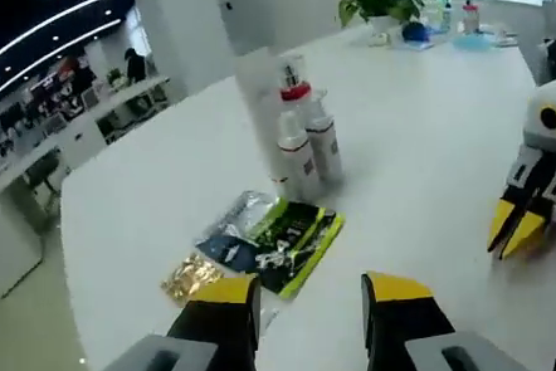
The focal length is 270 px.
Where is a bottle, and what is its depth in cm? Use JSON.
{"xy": [293, 142], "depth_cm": 29.4}
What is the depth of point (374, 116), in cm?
49.5
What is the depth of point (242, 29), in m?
3.260
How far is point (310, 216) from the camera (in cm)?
30.1
